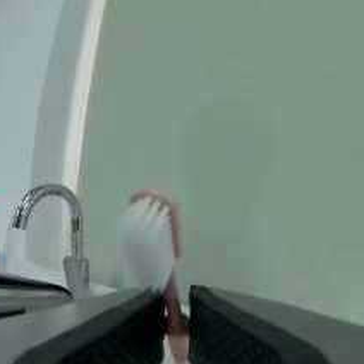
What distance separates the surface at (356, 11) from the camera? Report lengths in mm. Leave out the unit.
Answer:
532
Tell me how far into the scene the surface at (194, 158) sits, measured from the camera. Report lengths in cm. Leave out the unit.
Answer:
66.2
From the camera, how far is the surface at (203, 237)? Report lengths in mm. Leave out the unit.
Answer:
643
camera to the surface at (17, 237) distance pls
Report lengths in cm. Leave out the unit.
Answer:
65.3
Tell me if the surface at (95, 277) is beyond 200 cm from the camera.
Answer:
No.
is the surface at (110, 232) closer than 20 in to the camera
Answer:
No.
